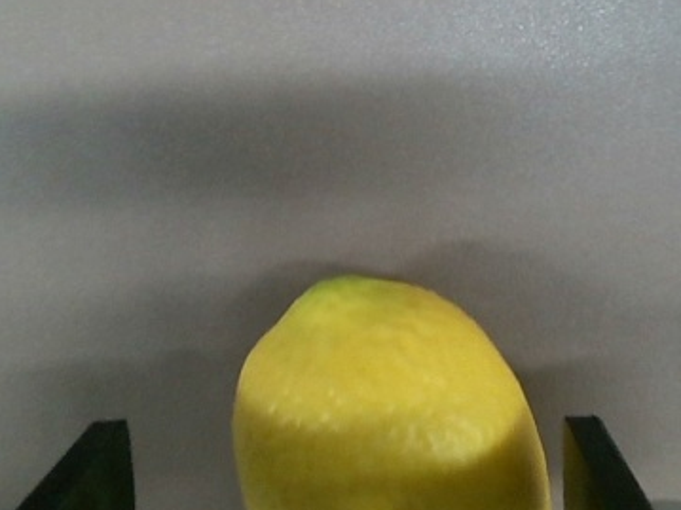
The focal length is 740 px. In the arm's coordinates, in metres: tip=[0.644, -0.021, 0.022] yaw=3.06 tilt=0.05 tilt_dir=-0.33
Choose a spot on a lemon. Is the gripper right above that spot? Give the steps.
Lemon: at (395, 454)
Spot straight below the gripper: (349, 429)
Gap right in the picture ≈ 0.011 m
Gap up in the picture ≈ 0.007 m (measured parallel to the ground, though from here the point appears below the landing spot)
Picture right, in the arm's axes = (cos(yaw), sin(yaw)) = (cos(3.06), sin(3.06)) = (-0.997, 0.082)
Picture up, in the arm's axes = (-sin(yaw), cos(yaw)) = (-0.082, -0.997)
Move = gap right × picture right + gap up × picture up = 0.011 × (-0.997, 0.082) + 0.007 × (-0.082, -0.997) = (-0.012, -0.006) m
New position = tip + move = (0.644, -0.021) + (-0.012, -0.006) = (0.632, -0.027) m
Distance to move = √((-0.012)² + (-0.006)²) = 0.013 m
Lined up (within 0.02 m)? 0.013 < 0.02, so yes
